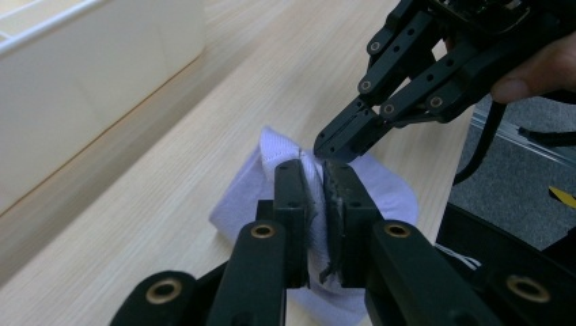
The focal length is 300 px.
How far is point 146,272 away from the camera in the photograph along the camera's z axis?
0.477 ft

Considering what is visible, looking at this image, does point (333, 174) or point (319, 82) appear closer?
point (333, 174)

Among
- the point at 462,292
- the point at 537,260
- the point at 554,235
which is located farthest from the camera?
the point at 554,235

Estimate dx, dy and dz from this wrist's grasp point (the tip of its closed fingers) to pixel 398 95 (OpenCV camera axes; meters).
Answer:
(0.044, -0.039, 0.031)

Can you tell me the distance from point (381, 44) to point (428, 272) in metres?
0.133

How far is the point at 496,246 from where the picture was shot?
37.4 cm

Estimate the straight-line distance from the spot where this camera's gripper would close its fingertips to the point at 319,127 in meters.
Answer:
0.102

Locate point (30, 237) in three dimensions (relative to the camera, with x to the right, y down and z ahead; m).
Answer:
(-0.130, 0.038, 0.148)

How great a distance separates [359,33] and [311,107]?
11.3cm

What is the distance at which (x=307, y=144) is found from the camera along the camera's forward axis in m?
0.199

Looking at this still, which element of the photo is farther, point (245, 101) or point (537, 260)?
point (537, 260)

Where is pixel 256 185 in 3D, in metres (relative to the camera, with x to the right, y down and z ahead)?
(-0.013, 0.010, 0.129)

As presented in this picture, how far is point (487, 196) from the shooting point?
98.1 cm

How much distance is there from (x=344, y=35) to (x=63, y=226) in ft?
0.845

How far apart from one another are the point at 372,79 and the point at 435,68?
0.030 m

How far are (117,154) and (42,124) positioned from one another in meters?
0.042

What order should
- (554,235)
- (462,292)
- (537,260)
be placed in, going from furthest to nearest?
1. (554,235)
2. (537,260)
3. (462,292)

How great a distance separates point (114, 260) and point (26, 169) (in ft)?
0.210

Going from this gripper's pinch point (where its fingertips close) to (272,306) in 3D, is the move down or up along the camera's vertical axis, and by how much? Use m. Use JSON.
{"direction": "down", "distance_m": 0.018}

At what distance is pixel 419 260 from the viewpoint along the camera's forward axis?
2.36 inches

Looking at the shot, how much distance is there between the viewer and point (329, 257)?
0.086 metres

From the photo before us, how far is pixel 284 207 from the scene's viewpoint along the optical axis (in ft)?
0.254

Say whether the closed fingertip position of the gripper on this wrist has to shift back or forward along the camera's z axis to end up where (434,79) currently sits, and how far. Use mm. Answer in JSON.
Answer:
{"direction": "forward", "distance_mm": 23}

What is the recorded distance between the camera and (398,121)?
0.482 ft

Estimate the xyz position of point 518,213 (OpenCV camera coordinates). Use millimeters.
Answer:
(765, 171, 963)

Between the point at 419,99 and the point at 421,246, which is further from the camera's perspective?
the point at 419,99

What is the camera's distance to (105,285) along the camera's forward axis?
14.0cm
